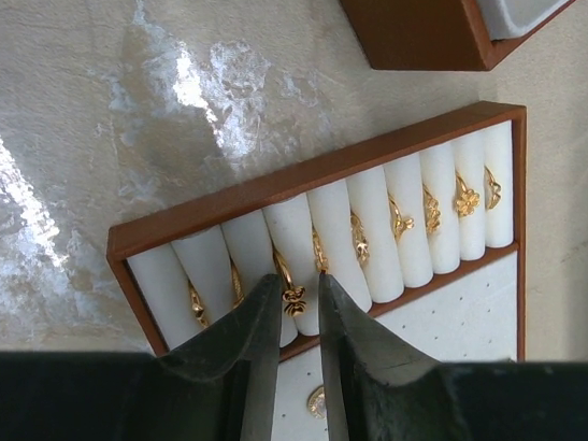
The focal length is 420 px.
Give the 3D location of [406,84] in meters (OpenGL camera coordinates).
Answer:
(0.044, 0.052, -0.163)

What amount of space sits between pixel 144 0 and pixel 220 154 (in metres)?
0.051

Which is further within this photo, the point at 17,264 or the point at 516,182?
the point at 516,182

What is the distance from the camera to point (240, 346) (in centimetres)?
8.1

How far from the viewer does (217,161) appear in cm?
14.8

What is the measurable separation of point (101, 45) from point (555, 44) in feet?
0.594

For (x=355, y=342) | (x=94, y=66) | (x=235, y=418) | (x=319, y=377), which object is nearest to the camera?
(x=235, y=418)

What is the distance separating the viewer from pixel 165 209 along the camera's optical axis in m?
0.145

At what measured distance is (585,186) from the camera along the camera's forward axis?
21.7 cm

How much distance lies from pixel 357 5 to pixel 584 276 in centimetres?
20.9

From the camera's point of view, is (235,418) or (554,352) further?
(554,352)

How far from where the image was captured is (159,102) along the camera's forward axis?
13.5cm

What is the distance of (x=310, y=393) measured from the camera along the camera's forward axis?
169 mm

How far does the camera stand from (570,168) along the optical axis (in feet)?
0.686

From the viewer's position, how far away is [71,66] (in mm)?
124

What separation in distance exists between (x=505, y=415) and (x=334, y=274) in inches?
4.78

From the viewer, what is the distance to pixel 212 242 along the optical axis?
0.134m

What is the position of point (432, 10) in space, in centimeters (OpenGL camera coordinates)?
(3.5, 5.3, -10.7)

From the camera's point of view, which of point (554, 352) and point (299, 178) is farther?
point (554, 352)

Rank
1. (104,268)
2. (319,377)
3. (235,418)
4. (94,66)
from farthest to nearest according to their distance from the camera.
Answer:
(319,377) → (104,268) → (94,66) → (235,418)

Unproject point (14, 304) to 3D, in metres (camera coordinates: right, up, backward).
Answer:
(-0.093, -0.028, -0.139)

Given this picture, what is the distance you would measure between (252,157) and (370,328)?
0.081 meters

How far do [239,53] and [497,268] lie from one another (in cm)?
13.5
